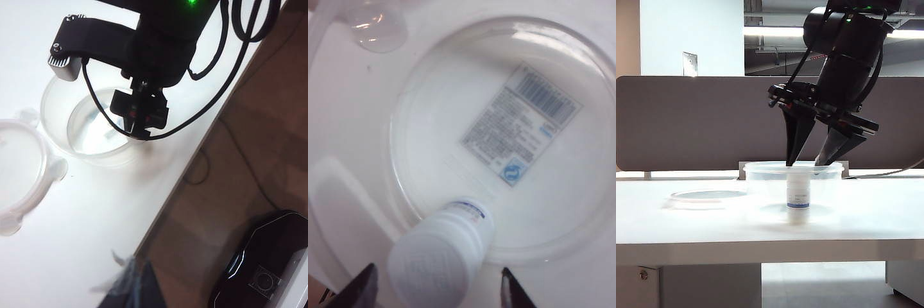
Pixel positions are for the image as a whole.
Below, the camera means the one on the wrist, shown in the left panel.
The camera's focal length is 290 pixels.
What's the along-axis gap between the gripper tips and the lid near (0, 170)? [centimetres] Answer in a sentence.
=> The forward offset of the lid near (0, 170) from the gripper's fingertips along the tool axis is 31.6 cm.
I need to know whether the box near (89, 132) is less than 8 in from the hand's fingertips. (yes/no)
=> no
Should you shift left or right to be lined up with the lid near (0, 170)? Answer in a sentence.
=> To reach the lid near (0, 170), the hand has to go left.
